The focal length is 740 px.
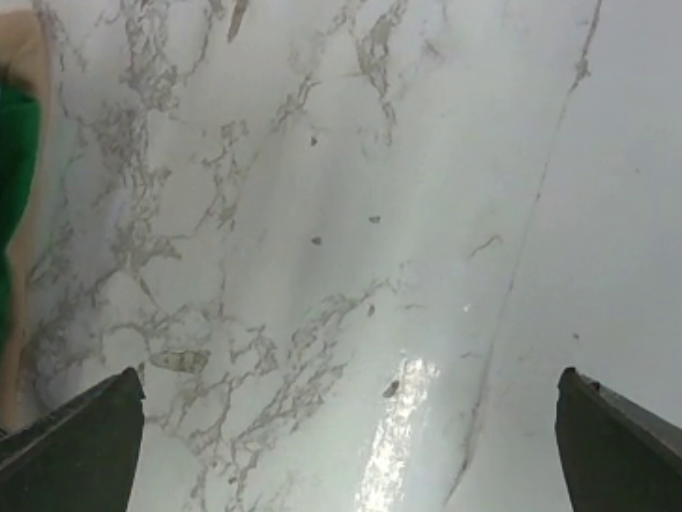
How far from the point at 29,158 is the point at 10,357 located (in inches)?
3.30

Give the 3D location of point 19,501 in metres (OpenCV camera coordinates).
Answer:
(-0.042, 0.032, 0.096)

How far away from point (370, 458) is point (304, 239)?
8.1 centimetres

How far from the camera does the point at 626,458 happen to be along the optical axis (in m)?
0.110

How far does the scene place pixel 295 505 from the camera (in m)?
0.254

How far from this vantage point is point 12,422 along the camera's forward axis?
308 mm

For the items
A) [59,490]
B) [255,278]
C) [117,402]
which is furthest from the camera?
[255,278]

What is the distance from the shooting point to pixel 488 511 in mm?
228

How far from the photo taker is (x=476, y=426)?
0.233 m

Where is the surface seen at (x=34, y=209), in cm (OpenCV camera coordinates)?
(-13.1, -2.0, 31.7)

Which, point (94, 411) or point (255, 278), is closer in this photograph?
point (94, 411)

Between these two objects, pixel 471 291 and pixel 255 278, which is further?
pixel 255 278

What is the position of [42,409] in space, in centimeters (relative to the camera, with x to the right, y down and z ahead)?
(-12.5, 6.4, 30.4)

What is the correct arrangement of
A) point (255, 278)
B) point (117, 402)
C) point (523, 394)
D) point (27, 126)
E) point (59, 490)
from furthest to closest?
point (27, 126) > point (255, 278) > point (523, 394) > point (117, 402) > point (59, 490)

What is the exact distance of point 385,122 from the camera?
0.861ft

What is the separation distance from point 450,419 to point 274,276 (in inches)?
3.26

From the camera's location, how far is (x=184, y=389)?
0.278 metres

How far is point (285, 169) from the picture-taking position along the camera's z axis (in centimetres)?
27.6

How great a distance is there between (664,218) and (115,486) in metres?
0.174

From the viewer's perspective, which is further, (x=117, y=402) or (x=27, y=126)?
(x=27, y=126)

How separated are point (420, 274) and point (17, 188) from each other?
0.574 ft

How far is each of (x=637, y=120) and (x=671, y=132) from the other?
0.011 m

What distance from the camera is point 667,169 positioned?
223 mm
